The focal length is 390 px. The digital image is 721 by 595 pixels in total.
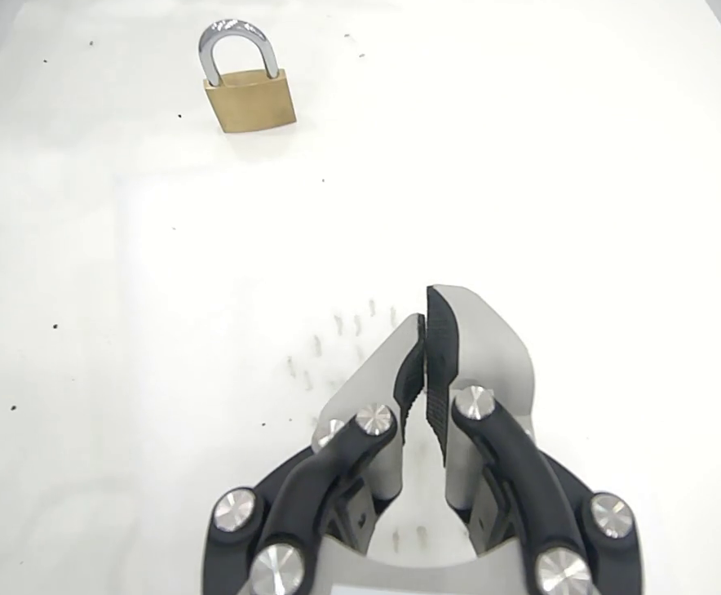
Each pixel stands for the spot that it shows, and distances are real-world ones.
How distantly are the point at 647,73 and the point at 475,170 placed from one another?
0.592ft

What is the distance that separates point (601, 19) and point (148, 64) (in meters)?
0.356

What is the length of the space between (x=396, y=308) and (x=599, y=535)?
5.82 inches

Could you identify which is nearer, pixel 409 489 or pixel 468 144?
pixel 409 489

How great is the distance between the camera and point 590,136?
0.248m

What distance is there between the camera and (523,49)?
0.282 meters

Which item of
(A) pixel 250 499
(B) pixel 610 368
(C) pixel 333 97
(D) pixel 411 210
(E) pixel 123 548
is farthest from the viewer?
(C) pixel 333 97

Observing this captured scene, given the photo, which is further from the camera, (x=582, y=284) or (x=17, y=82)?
(x=17, y=82)

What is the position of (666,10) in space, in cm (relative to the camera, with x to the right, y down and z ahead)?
(27.2, -26.0, 30.5)

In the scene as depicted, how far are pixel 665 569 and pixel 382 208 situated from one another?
0.227 metres

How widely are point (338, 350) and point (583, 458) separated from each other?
0.128 m

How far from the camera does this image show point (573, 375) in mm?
185

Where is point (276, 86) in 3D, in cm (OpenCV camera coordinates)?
(-4.7, -12.2, 22.9)

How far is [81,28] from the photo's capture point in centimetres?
30.2

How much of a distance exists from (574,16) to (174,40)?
0.315 meters

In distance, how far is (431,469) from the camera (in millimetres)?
170

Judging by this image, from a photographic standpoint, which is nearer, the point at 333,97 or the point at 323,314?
the point at 323,314

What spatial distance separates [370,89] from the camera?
0.875ft

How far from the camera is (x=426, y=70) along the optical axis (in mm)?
273

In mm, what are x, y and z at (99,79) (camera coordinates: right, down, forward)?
(-179, -150, 277)

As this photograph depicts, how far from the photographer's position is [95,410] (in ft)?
0.617

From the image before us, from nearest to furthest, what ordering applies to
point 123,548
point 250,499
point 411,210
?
point 250,499, point 123,548, point 411,210

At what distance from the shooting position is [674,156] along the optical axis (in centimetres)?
24.1
